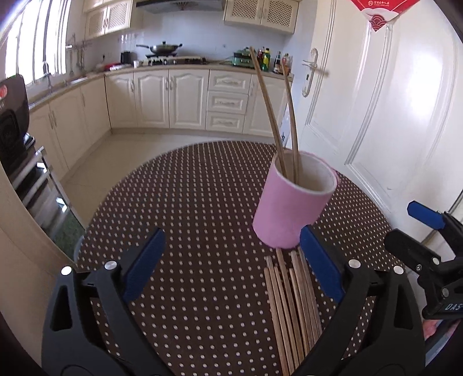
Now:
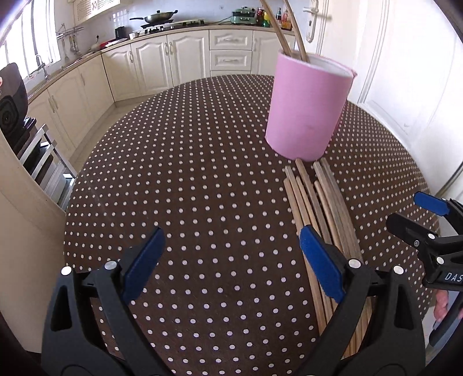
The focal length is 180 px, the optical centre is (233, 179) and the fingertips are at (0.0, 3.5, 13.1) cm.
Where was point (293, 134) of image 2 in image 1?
[276, 232]
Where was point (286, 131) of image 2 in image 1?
[270, 229]
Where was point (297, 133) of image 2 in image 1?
[279, 233]
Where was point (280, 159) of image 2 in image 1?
[263, 247]
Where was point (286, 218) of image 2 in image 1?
[262, 298]
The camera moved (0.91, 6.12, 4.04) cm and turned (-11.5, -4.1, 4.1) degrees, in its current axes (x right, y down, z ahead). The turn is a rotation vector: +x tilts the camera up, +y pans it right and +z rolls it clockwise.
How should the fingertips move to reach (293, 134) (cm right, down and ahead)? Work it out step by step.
Match in image 1: (276, 232)
Lens distortion: too large to triangulate
Depth by eye ≈ 16.5 cm
Right of the camera ≈ 5.9 cm
Down from the camera ≈ -4.4 cm
From the fingertips = (right, down, depth) - fingertips = (5.9, -4.4, 16.5) - (0.0, 3.5, 13.1) = (5.9, -7.9, 3.4) cm
Is that point where the fingertips would close? no
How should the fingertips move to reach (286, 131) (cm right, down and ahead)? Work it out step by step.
Match in image 1: (270, 229)
Lens distortion: too large to triangulate
Depth by eye ≈ 16.8 cm
Right of the camera ≈ 5.2 cm
Down from the camera ≈ -4.8 cm
From the fingertips = (right, down, depth) - fingertips = (5.2, -4.8, 16.8) - (0.0, 3.5, 13.1) = (5.2, -8.3, 3.7) cm
Is that point where the fingertips would close? no
